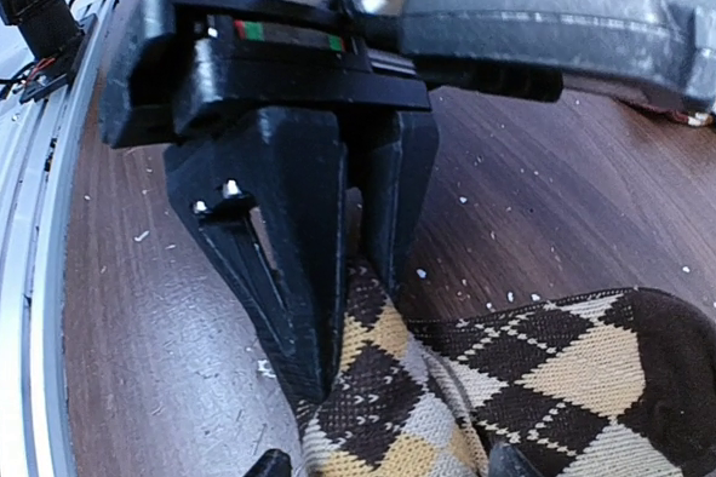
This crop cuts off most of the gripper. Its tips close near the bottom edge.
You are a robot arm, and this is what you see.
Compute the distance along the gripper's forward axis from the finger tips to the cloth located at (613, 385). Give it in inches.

1.0 inches

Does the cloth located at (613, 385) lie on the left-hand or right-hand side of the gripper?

right

